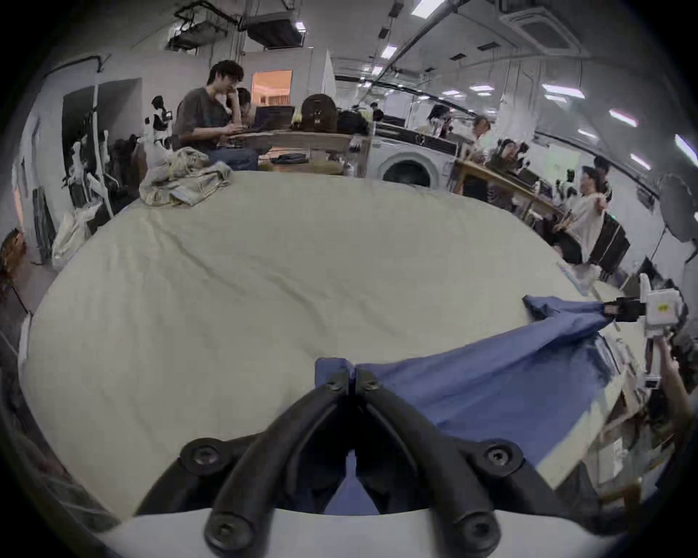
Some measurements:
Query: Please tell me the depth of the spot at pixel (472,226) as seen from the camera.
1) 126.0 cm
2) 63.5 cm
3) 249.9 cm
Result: 2
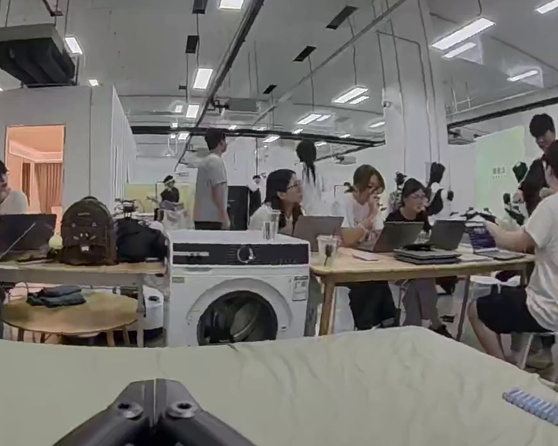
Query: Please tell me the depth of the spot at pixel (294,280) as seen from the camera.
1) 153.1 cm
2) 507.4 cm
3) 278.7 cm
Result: 1
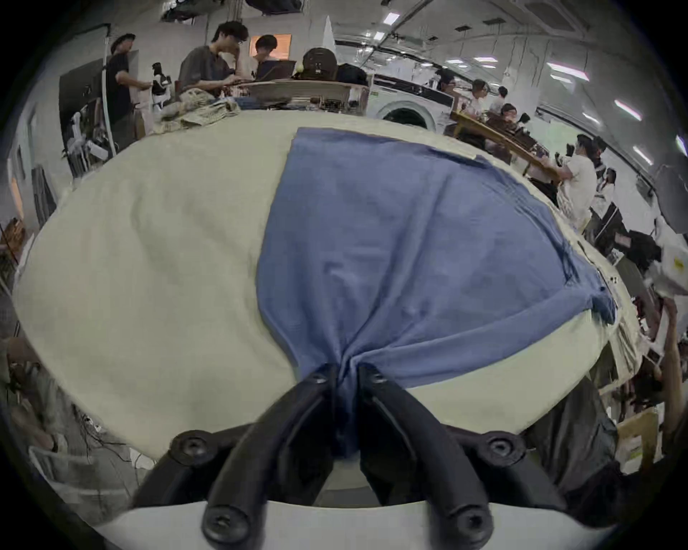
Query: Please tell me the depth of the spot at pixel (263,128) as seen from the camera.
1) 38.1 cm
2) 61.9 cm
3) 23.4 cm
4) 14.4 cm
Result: 1
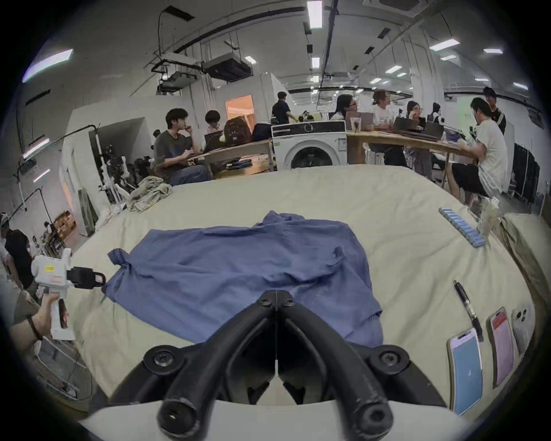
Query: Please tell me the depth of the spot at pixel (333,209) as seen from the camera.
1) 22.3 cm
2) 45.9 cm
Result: 2
